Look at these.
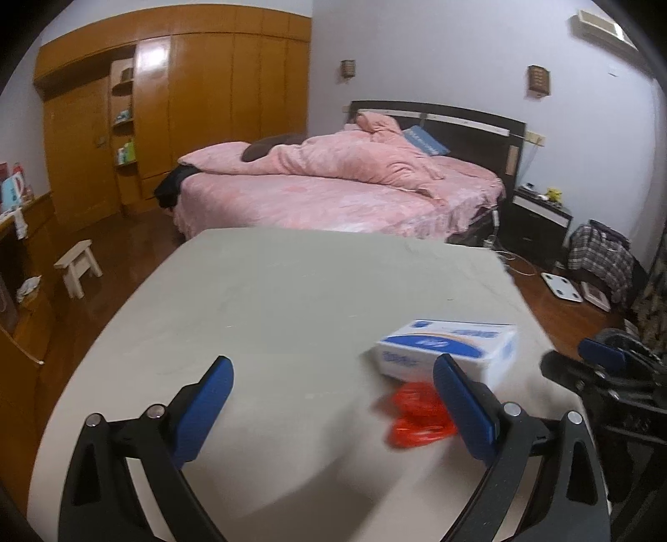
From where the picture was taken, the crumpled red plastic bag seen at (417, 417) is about 6.5 in away.
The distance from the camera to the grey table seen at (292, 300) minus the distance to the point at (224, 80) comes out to -68.5 in.
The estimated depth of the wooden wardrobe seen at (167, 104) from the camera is 69.5 in.
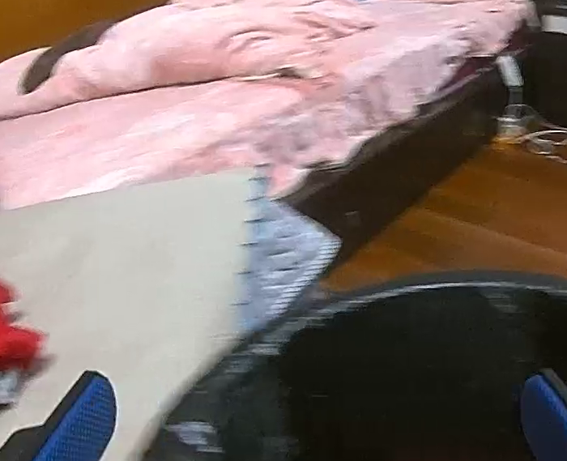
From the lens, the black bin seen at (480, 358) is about 11.7 in away.
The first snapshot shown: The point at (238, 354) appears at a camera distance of 8.8 in.
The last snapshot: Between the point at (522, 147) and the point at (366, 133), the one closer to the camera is the point at (366, 133).
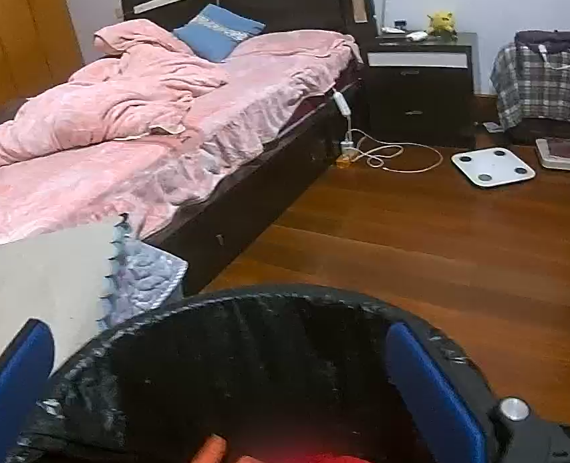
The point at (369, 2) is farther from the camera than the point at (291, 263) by 22.4 in.
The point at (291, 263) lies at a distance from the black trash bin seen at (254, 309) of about 35.1 in.
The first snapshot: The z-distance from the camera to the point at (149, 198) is 86.1 in.
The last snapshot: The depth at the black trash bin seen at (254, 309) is 14.2 in.
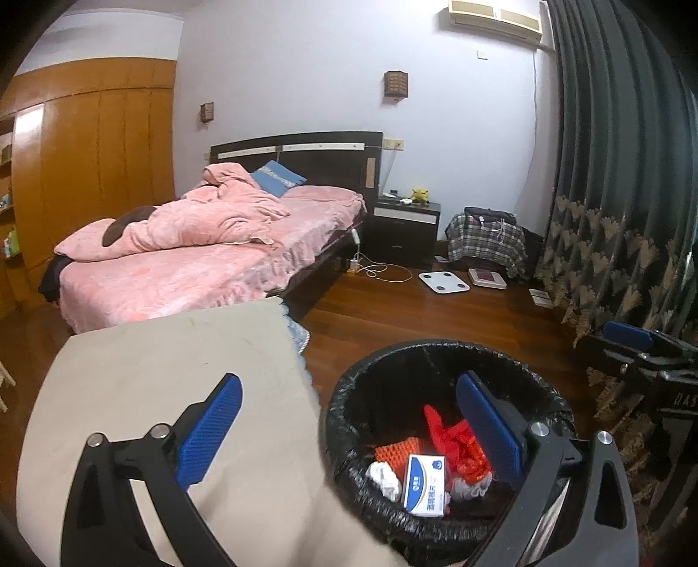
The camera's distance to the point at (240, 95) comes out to 81.1 in.
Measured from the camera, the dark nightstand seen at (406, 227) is 73.1 in away.
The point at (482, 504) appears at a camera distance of 9.9 in.
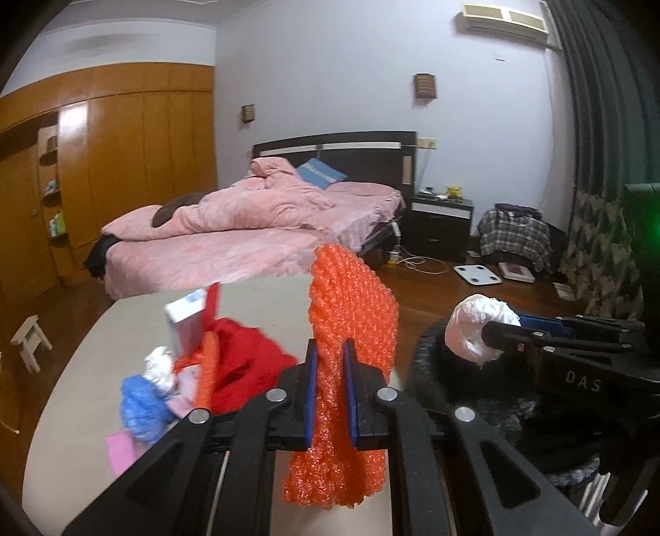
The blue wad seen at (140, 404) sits 6.8 in from the camera.
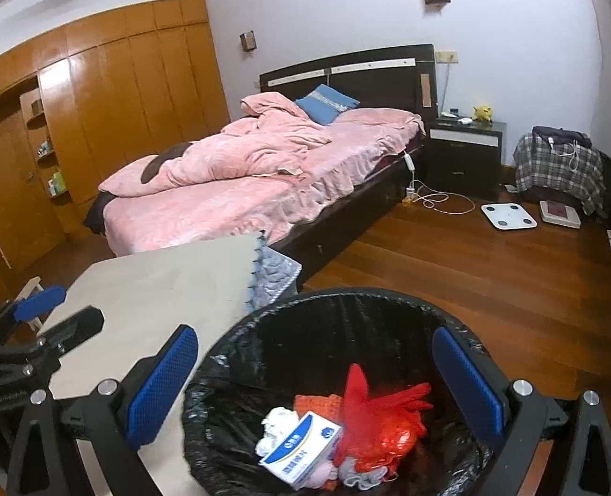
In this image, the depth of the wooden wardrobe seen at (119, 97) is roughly 94.6 in.
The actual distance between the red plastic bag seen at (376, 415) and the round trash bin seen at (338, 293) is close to 7.1 in.
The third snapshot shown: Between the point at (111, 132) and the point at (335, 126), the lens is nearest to the point at (111, 132).
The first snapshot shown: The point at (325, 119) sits 112.6 in from the camera.
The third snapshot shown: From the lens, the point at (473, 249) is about 45.2 in away.
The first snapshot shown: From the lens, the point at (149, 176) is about 81.1 in away.
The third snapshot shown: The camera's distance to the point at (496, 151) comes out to 62.8 in.
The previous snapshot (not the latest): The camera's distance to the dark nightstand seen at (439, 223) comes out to 69.1 in.
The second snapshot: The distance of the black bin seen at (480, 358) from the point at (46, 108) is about 54.1 in.
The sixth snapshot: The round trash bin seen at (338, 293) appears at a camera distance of 15.8 in.
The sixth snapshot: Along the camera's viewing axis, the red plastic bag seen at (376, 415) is 12.9 in out.
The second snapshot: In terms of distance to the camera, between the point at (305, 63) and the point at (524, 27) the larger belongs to the point at (524, 27).
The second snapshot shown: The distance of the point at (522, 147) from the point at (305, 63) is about 35.5 in.
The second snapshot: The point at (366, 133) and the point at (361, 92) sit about 3.9 in from each other.
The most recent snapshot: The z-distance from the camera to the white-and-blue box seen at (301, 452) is 11.3 in.
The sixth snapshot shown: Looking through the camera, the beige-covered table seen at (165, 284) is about 21.2 in away.
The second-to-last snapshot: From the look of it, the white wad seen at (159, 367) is 10.0 in from the camera.
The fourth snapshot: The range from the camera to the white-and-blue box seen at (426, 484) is 11.3 in.
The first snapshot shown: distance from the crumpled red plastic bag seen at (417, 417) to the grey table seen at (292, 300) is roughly 7.3 in
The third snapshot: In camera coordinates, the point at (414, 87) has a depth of 65.4 in.
